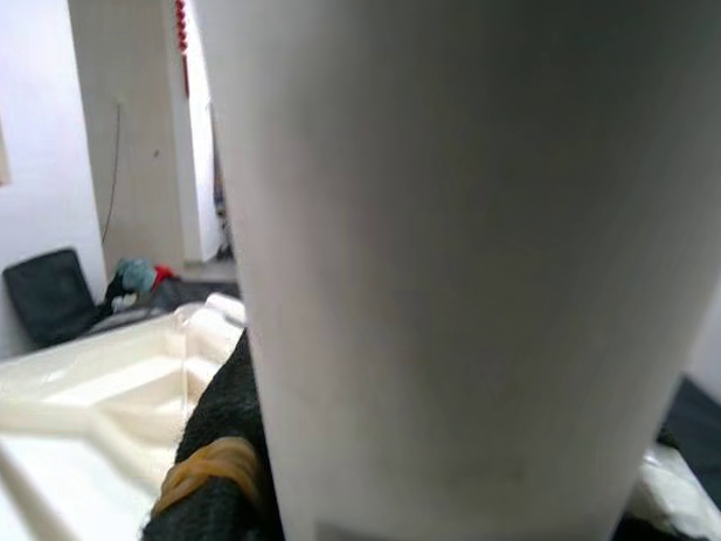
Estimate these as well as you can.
Operator: How far is point column 528, row 53 from me, looking through this camera?
[a] 1cm [b] 8cm [c] 2cm [d] 4cm
Robot: [d]
Operator: Length of the straight line joining point column 319, row 87 and point column 649, row 323?
[a] 2cm [b] 4cm [c] 20cm [d] 9cm
Robot: [b]
Operator: How much more distant than point column 649, row 323 is point column 115, row 477?
[a] 16cm [b] 33cm
Robot: [b]
Operator: Point column 414, row 119 is how far from the camera? A rough figure will do.
Robot: 4cm
Operator: Along the viewing direction, how far away is point column 296, row 326?
[a] 3cm [b] 10cm [c] 19cm [d] 5cm
Robot: [d]
Operator: How far are point column 115, row 477 and point column 528, row 53 from each other?
[a] 26cm [b] 44cm [c] 73cm
Robot: [b]
Operator: From the camera, how far is point column 638, row 194?
[a] 1cm [b] 2cm [c] 4cm [d] 9cm
Robot: [c]
